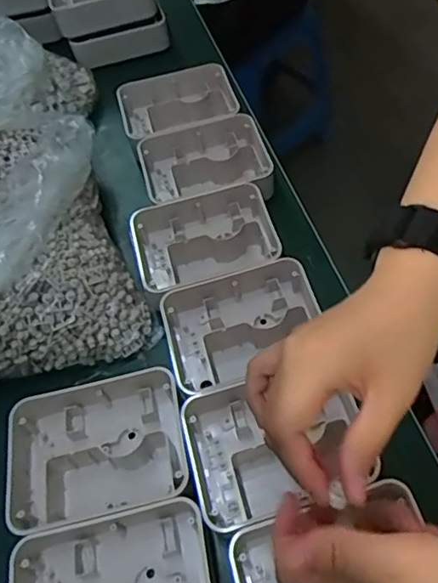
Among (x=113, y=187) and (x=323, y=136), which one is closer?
(x=113, y=187)

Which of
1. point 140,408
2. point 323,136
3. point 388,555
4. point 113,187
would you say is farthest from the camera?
point 323,136

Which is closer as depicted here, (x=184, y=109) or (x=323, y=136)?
(x=184, y=109)

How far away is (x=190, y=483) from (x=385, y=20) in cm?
199.3

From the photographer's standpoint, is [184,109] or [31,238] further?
[184,109]

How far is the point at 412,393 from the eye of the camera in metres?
0.255

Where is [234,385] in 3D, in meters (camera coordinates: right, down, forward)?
(0.012, 0.071, 0.426)

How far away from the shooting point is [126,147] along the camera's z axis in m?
0.632

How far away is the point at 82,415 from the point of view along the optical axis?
46.2cm

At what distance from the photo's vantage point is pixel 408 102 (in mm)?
1606

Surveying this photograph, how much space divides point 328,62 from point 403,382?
57.33 inches

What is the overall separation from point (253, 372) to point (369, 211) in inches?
56.94

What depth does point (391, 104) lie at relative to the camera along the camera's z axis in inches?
63.02

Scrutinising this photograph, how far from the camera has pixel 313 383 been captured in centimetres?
24.5

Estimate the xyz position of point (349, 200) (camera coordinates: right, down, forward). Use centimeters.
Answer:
(40.0, -27.9, 165.2)

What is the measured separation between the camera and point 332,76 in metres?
1.530

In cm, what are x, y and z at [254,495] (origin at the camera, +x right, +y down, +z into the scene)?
(2.7, 15.3, 42.2)

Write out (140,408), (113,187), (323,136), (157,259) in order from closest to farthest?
(140,408)
(157,259)
(113,187)
(323,136)

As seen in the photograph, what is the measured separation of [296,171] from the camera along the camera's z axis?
159.7cm

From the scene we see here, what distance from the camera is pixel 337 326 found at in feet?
0.846

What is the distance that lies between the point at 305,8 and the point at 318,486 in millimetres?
1219

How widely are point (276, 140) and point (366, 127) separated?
0.291 metres

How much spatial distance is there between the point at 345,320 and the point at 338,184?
57.18 inches
